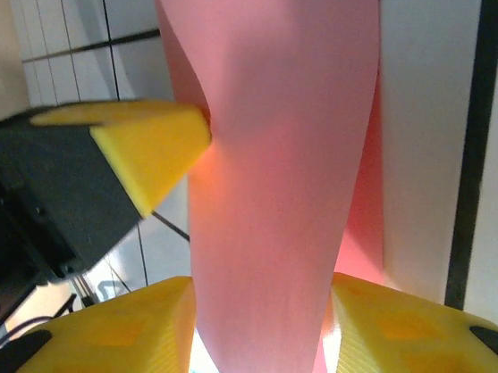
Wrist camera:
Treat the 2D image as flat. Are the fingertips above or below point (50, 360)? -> Above.
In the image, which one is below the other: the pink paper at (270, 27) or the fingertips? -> The fingertips.
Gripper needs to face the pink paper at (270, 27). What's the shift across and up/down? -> 0.4cm to the right, 6.2cm up.
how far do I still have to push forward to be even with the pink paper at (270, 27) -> 4.1cm.
